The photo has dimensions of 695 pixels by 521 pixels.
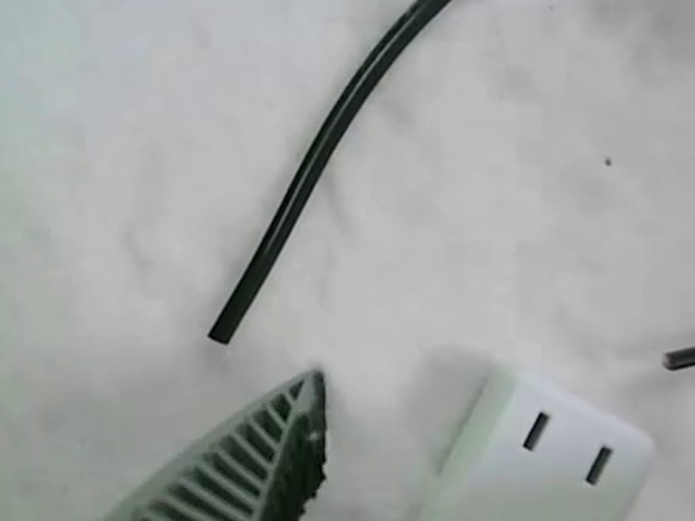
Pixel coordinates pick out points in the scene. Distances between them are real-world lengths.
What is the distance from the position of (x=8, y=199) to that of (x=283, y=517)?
0.267 ft

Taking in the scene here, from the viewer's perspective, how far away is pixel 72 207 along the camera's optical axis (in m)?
0.136

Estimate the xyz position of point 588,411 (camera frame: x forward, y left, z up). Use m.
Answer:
(0.130, -0.044, -0.028)

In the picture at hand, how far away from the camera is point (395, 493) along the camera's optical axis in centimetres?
13.5

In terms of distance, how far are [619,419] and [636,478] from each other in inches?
0.42

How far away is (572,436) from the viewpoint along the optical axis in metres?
0.130

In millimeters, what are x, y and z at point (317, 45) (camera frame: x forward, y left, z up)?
(132, 6, 40)

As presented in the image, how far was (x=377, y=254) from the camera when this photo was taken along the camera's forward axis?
0.437 feet

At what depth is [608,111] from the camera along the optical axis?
131mm

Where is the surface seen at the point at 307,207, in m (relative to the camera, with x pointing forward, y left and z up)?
(0.133, 0.008, 0.010)

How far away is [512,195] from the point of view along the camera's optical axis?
0.132 m

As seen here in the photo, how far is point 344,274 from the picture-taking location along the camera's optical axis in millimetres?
134

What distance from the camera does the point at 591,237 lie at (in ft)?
0.435

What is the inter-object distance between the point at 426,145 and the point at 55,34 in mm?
73

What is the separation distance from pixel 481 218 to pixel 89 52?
0.081 metres

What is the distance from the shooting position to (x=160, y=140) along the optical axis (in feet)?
0.441

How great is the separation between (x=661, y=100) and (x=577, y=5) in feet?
0.077

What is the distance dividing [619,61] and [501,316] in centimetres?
5.2
